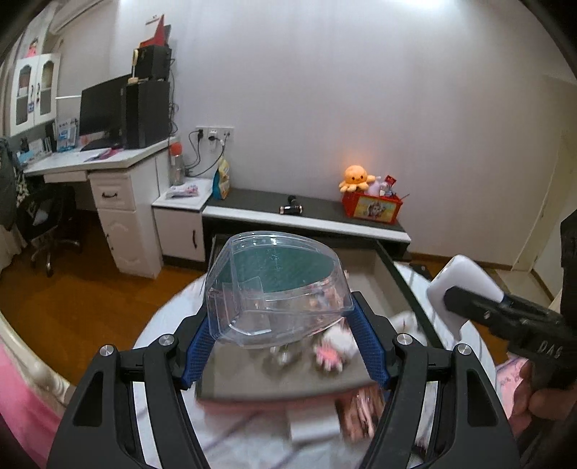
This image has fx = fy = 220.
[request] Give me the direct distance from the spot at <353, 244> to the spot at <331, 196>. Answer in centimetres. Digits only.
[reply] 109.7
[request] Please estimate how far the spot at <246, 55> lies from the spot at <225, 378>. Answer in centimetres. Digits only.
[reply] 139.1
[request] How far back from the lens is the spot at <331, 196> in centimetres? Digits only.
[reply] 140.9
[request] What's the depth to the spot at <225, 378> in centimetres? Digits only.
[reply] 20.2
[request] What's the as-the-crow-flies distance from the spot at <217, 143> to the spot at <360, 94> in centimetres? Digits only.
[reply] 89.5
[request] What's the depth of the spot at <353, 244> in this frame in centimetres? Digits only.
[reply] 36.7
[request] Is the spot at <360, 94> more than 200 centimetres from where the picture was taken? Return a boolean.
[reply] false
